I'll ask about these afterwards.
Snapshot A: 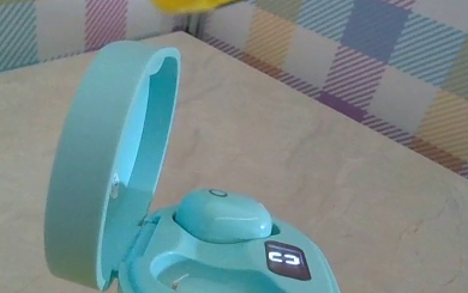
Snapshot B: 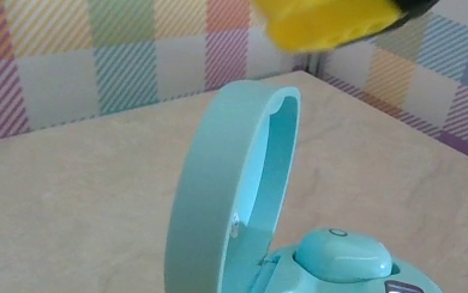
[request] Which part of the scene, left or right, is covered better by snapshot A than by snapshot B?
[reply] right
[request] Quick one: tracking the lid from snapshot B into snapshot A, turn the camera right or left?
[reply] left
